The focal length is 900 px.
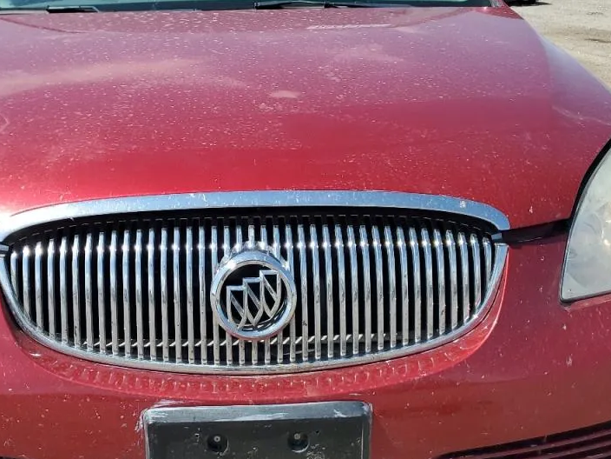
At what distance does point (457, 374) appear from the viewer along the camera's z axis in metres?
1.61

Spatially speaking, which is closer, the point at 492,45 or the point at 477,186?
the point at 477,186

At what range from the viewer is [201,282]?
61.6 inches

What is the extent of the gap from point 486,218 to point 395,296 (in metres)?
0.21

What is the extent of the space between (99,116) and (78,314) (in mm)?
422

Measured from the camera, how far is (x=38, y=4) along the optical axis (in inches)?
109

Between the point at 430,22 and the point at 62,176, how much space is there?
1351 mm

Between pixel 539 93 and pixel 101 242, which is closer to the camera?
pixel 101 242

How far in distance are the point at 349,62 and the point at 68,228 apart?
0.86 meters

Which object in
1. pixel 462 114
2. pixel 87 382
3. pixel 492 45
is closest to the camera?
pixel 87 382

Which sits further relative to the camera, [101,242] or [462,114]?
[462,114]

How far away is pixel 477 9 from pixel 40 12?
52.7 inches

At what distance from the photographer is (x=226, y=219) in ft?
5.17

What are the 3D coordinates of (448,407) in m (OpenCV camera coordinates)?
(0.24, 0.31, 1.62)

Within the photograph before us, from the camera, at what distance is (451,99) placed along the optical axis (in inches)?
75.4

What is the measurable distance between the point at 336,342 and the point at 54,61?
3.35 ft

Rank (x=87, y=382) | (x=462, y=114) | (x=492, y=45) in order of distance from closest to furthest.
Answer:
(x=87, y=382) → (x=462, y=114) → (x=492, y=45)

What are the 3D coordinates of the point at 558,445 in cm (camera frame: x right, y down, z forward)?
(46, 39, 173)

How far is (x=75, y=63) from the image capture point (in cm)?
210

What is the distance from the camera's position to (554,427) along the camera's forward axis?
1.69 metres

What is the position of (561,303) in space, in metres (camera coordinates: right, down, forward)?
(0.45, 0.13, 1.68)

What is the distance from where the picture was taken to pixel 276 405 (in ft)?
5.10

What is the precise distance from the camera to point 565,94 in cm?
203
